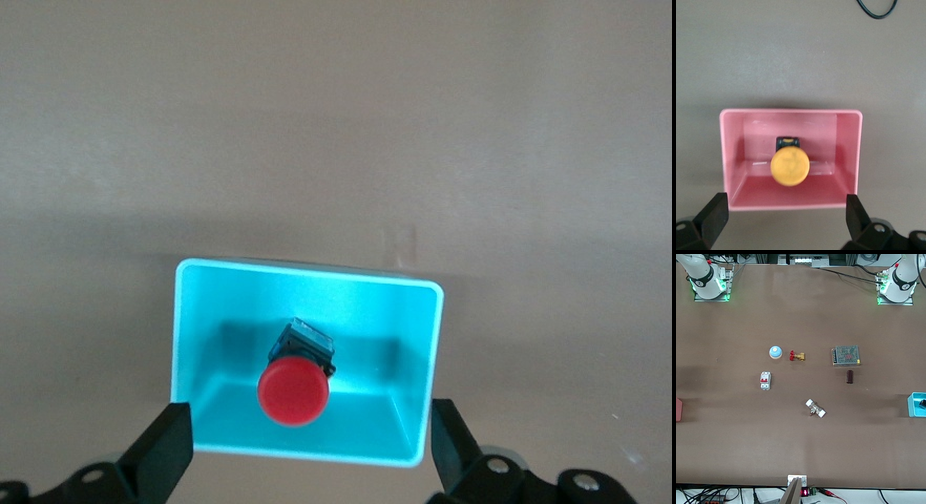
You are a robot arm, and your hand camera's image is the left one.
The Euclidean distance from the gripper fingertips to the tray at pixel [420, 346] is 10 cm.
